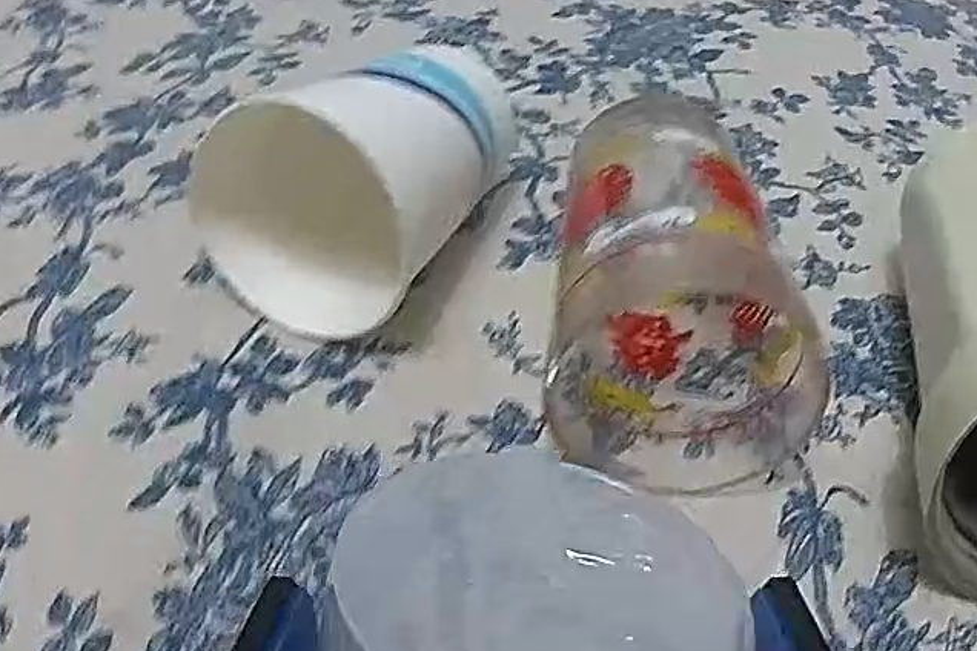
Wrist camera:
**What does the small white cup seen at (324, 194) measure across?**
6.2 cm

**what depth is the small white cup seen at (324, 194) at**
23.7 cm

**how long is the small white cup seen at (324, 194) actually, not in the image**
9.5 cm

